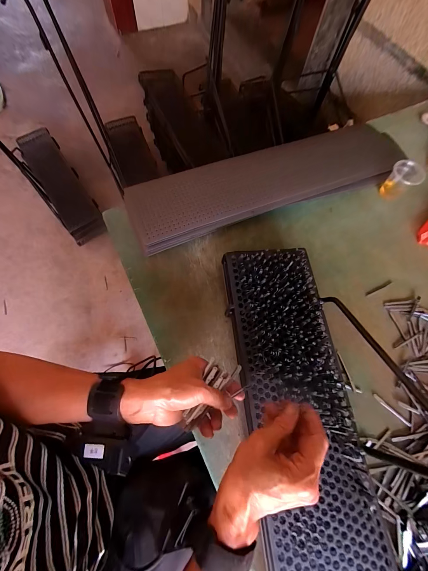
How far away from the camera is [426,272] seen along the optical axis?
506mm

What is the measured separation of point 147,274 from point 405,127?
2.668 ft

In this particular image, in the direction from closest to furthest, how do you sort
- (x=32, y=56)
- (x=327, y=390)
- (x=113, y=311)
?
(x=327, y=390) → (x=113, y=311) → (x=32, y=56)

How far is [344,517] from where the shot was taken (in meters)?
0.300

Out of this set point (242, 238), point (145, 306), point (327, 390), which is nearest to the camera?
point (327, 390)

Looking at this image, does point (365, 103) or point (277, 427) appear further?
point (365, 103)

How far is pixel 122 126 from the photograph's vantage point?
48.12 inches

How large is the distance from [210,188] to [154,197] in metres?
0.113

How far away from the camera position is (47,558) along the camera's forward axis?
8.95 inches

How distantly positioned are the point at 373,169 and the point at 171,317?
0.554 meters

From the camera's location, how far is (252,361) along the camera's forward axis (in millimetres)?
356

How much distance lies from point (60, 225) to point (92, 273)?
24.8cm

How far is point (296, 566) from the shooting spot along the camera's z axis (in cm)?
27.8

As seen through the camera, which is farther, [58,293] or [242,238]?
[58,293]

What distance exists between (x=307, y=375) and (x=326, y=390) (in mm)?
30

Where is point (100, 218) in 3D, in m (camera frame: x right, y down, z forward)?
(-0.462, -0.273, 1.003)

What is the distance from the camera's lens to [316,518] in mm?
297

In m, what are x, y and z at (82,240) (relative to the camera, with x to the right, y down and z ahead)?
(-0.550, -0.189, 1.036)

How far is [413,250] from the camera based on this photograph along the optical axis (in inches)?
20.85

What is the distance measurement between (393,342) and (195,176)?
49.2 cm

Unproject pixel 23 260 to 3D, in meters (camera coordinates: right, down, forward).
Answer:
(-0.835, -0.111, 1.084)

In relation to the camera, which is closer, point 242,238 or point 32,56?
point 242,238

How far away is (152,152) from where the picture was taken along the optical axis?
1309mm
